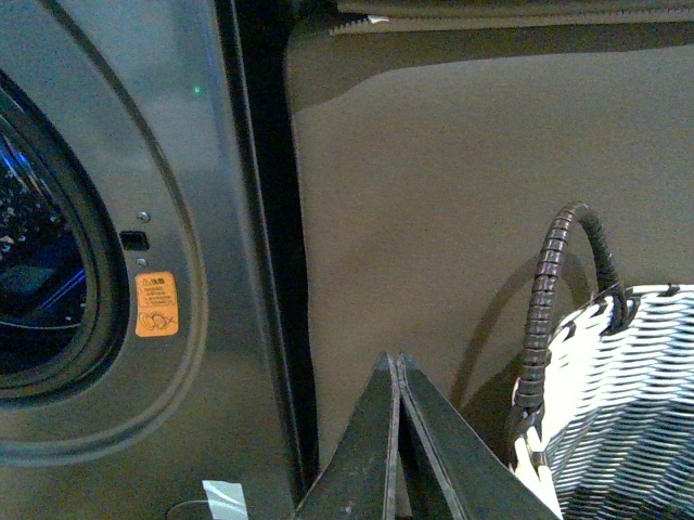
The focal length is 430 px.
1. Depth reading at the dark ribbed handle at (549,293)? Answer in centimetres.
It's 18.6 cm away.
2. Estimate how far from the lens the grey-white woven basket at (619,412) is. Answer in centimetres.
35.3 cm from the camera.
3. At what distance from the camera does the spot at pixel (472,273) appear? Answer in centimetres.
Looks like 30.1 cm.
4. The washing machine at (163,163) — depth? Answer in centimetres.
The camera is 26.6 cm from the washing machine at (163,163).
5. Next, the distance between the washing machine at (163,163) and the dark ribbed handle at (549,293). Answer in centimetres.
Approximately 23.0 cm.
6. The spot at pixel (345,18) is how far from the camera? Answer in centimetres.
About 23.4 cm from the camera.
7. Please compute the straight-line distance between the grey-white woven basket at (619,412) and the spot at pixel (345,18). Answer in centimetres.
roughly 36.1 cm
